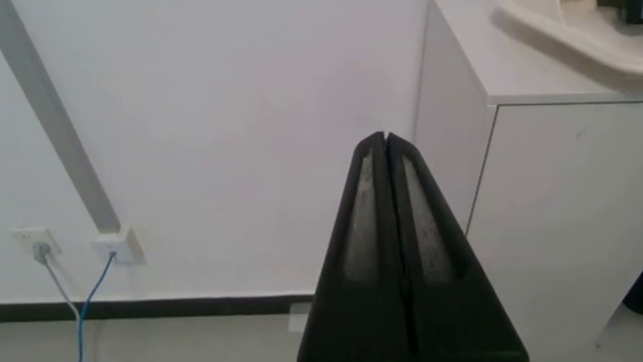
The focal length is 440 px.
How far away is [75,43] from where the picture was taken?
2.150ft

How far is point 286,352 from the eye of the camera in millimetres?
1058

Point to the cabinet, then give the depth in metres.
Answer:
(565, 188), 0.452 metres

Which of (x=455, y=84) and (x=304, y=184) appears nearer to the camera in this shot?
(x=455, y=84)

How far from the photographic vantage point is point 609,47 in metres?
0.370

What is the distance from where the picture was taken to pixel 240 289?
3.558 ft

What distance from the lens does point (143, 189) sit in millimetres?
853

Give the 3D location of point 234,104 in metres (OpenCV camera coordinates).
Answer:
(-0.141, -0.127, 0.725)

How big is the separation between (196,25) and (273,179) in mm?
312

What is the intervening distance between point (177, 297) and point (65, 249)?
0.899 feet

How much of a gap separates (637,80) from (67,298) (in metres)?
1.186

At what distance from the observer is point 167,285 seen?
42.10 inches

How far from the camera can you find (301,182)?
33.30 inches

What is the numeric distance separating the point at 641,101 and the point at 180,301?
1025 millimetres

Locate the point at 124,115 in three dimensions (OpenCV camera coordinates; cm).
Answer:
(-32.6, -11.0, 74.0)

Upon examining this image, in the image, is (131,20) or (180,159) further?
(180,159)

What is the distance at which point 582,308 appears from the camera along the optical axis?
65.1 cm

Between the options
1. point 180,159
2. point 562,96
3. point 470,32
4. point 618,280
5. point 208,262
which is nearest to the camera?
point 562,96
